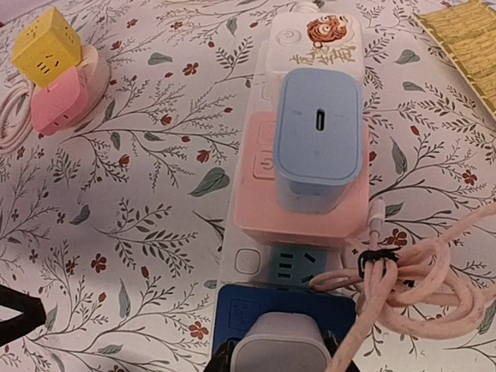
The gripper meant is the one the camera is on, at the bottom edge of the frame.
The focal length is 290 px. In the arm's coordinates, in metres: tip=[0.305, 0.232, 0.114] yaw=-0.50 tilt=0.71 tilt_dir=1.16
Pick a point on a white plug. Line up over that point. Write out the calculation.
White plug: at (278, 361)
Spot straight below the gripper: (279, 353)
Offset right in the picture ~ 0.002 m
Offset up in the picture ~ 0.005 m (as if seen from straight overhead; perspective puts the point's pixel below the landing spot)
Picture right, in the arm's axes = (cos(yaw), sin(yaw)) = (cos(-0.50), sin(-0.50)) = (0.878, -0.479)
Picture up, in the arm's axes = (-sin(yaw), cos(yaw)) = (0.479, 0.878)
Move = offset right * picture right + offset up * picture up = 0.002 * (0.878, -0.479) + 0.005 * (0.479, 0.878) = (0.004, 0.003) m
New position = tip + move = (0.305, 0.232) + (0.004, 0.003) = (0.309, 0.235) m
Distance to move = sqrt(0.004**2 + 0.003**2) = 0.005 m
Lined up to begin with (within 0.02 m)? 0.005 < 0.02, so yes
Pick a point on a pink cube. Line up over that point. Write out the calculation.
Pink cube: at (300, 215)
Spot straight below the gripper: (279, 353)
Offset right in the picture ~ 0.009 m
Offset up in the picture ~ 0.054 m
Picture right, in the arm's axes = (cos(yaw), sin(yaw)) = (cos(-0.50), sin(-0.50)) = (0.878, -0.479)
Picture up, in the arm's axes = (-sin(yaw), cos(yaw)) = (0.479, 0.878)
Move = offset right * picture right + offset up * picture up = 0.009 * (0.878, -0.479) + 0.054 * (0.479, 0.878) = (0.034, 0.043) m
New position = tip + move = (0.305, 0.232) + (0.034, 0.043) = (0.339, 0.275) m
Distance to move = sqrt(0.034**2 + 0.043**2) = 0.055 m
Lined up to begin with (within 0.02 m)? 0.055 >= 0.02, so no
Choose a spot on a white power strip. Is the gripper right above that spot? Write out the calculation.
White power strip: at (249, 258)
Spot straight below the gripper: (279, 353)
Offset right in the picture ~ -0.023 m
Offset up in the picture ~ 0.041 m
Picture right, in the arm's axes = (cos(yaw), sin(yaw)) = (cos(-0.50), sin(-0.50)) = (0.878, -0.479)
Picture up, in the arm's axes = (-sin(yaw), cos(yaw)) = (0.479, 0.878)
Move = offset right * picture right + offset up * picture up = -0.023 * (0.878, -0.479) + 0.041 * (0.479, 0.878) = (-0.001, 0.047) m
New position = tip + move = (0.305, 0.232) + (-0.001, 0.047) = (0.304, 0.279) m
Distance to move = sqrt((-0.001)**2 + 0.047**2) = 0.047 m
Lined up (within 0.02 m)? 0.047 >= 0.02, so no
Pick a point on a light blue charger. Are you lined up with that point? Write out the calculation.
Light blue charger: at (319, 138)
Spot straight below the gripper: (279, 353)
Offset right in the picture ~ 0.015 m
Offset up in the picture ~ 0.068 m
Picture right, in the arm's axes = (cos(yaw), sin(yaw)) = (cos(-0.50), sin(-0.50)) = (0.878, -0.479)
Picture up, in the arm's axes = (-sin(yaw), cos(yaw)) = (0.479, 0.878)
Move = offset right * picture right + offset up * picture up = 0.015 * (0.878, -0.479) + 0.068 * (0.479, 0.878) = (0.046, 0.053) m
New position = tip + move = (0.305, 0.232) + (0.046, 0.053) = (0.351, 0.285) m
Distance to move = sqrt(0.046**2 + 0.053**2) = 0.070 m
Lined up (within 0.02 m)? 0.070 >= 0.02, so no
